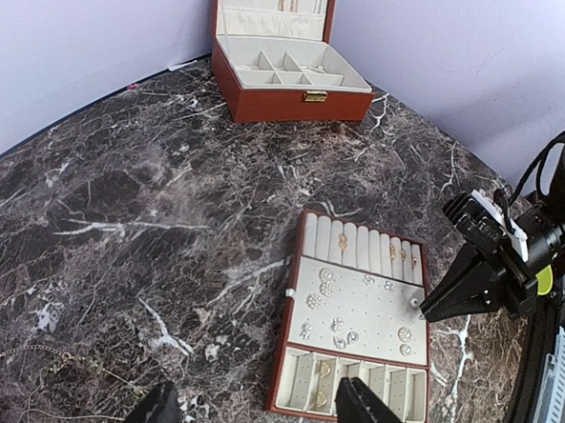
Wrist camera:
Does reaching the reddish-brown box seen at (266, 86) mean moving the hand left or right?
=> That's right.
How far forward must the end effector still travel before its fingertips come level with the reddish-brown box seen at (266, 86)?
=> Close to 39.9 cm.
